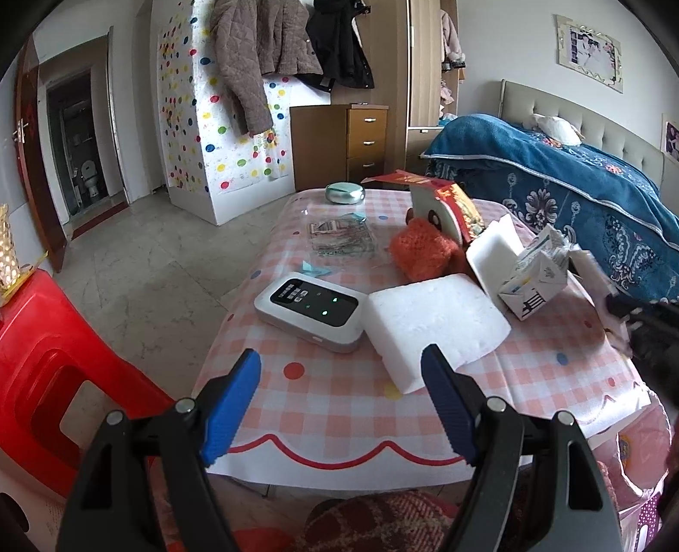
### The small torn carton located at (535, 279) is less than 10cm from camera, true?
no

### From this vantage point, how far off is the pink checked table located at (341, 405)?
15.6cm

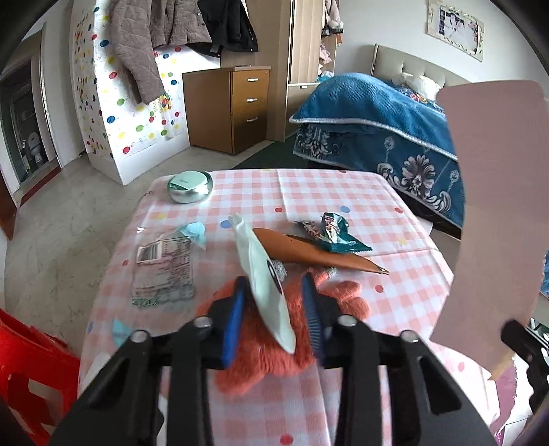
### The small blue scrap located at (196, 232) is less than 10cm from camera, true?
no

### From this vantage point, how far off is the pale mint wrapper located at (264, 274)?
11.0cm

